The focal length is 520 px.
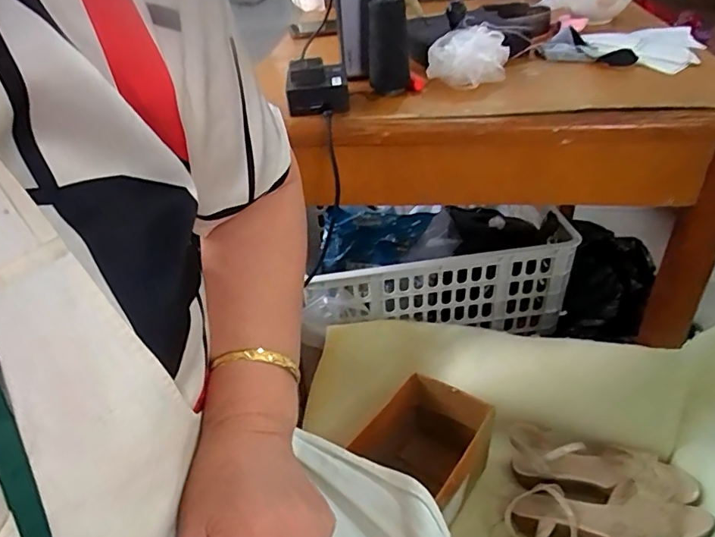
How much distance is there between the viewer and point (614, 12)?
0.82 m

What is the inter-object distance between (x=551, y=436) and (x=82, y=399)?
0.80 m

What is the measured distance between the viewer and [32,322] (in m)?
0.17

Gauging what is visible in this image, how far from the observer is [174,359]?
21.8 centimetres

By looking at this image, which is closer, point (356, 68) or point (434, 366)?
point (356, 68)

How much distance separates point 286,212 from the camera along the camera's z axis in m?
0.39

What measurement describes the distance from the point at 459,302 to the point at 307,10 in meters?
0.69

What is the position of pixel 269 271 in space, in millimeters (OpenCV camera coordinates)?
(-61, 2, 360)

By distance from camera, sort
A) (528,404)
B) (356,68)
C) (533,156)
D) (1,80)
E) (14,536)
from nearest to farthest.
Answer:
(1,80), (14,536), (533,156), (356,68), (528,404)

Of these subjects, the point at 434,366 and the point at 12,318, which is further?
the point at 434,366

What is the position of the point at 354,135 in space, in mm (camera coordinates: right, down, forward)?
(-4, -151, 589)

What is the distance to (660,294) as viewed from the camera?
28.27 inches

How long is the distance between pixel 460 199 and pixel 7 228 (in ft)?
1.75

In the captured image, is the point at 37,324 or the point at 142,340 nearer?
the point at 37,324

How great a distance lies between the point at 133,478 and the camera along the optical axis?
0.22 metres

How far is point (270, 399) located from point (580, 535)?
59.4cm

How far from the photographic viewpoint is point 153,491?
23.0 cm

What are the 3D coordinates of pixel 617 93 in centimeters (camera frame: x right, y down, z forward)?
(32.2, -21.6, 65.3)

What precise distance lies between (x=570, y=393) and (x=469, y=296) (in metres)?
0.23

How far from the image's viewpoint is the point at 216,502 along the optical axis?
264 mm

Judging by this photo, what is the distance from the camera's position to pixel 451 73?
62.5cm

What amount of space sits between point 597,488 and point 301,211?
2.130 feet

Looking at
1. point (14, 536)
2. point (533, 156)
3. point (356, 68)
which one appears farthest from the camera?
point (356, 68)
